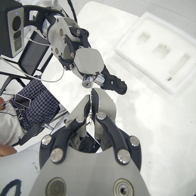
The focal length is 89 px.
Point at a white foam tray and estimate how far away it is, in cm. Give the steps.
Pixel: (163, 55)
Opposite edges: (145, 74), (179, 29)
Apparent size = √((179 - 145)² + (74 - 29)²) = 56 px
Real size ≈ 21.4 cm
Depth = focal length × real size / apparent size = 89 × 21.4 / 56 = 34.0 cm
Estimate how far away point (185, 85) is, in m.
0.32
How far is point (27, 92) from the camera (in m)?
0.73
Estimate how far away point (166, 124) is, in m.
0.34
